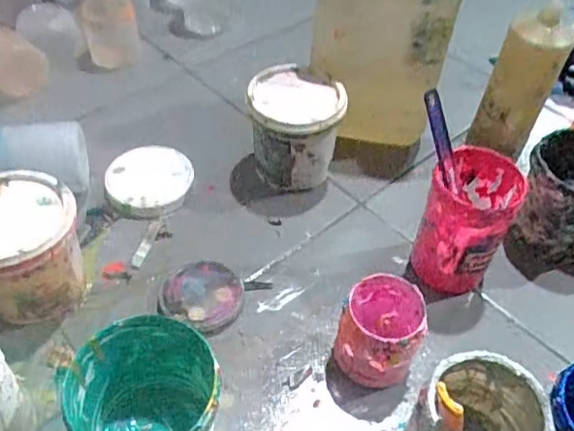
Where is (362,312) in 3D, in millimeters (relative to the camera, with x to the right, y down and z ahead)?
(83, 106, 634)

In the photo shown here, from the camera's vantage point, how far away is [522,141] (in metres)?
0.84

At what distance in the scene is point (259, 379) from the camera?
0.61 m

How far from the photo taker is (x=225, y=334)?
64.3 cm

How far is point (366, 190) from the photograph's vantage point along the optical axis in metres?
0.78

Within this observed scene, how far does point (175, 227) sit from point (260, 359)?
0.20 meters

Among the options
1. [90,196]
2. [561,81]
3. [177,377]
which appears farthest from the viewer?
[561,81]

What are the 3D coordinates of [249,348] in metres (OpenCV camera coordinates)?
(-0.041, 0.147, 0.638)

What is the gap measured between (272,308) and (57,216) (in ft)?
0.83

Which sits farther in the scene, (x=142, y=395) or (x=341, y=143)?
(x=341, y=143)

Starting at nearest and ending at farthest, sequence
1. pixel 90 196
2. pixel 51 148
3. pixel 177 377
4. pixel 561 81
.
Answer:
pixel 177 377, pixel 51 148, pixel 90 196, pixel 561 81

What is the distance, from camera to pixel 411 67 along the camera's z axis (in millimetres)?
742

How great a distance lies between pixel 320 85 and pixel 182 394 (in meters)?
0.42

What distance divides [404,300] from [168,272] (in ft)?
0.90

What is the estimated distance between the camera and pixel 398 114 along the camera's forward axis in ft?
2.54

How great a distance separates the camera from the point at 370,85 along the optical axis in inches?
29.42

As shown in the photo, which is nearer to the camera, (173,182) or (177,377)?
(177,377)

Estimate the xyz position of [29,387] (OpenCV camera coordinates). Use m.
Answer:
(-0.259, 0.173, 0.580)

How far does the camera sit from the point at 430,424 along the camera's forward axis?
1.483ft

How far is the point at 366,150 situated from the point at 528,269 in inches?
10.34

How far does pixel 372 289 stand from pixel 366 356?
76 mm

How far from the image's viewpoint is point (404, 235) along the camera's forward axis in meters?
0.74
